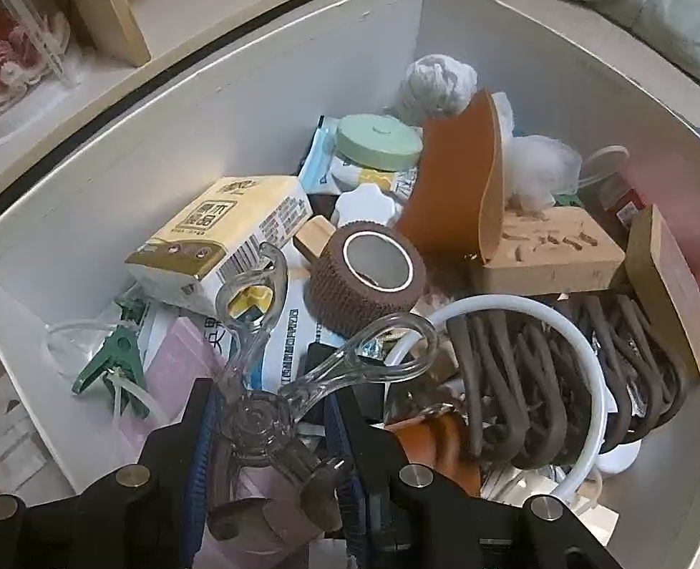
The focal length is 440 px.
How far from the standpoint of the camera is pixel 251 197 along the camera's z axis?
0.19 metres

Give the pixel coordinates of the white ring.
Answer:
(522,318)

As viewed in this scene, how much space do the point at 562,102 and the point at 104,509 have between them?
0.28 metres

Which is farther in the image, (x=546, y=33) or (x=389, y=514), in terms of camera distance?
(x=546, y=33)

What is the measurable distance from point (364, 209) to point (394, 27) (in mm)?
138

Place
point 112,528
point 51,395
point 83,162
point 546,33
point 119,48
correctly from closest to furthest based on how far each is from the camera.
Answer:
point 112,528
point 51,395
point 83,162
point 546,33
point 119,48

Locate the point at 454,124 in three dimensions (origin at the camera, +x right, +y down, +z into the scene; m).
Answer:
(0.056, -0.082, 0.215)

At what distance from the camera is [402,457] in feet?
0.29

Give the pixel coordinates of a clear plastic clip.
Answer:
(270, 405)

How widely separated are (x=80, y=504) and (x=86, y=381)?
0.318 ft

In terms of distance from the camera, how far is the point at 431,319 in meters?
0.16

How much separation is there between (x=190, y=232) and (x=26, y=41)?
34.8 centimetres

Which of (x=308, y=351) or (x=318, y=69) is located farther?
(x=318, y=69)

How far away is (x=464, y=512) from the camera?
0.07 m

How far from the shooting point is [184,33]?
37.9 cm

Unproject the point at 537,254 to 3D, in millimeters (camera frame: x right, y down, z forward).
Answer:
(81, -12, 178)

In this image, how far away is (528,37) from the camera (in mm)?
218

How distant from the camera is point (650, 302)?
15.8 cm

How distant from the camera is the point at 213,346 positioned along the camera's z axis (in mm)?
167

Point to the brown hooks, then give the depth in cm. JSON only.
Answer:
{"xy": [522, 373], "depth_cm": 13.9}
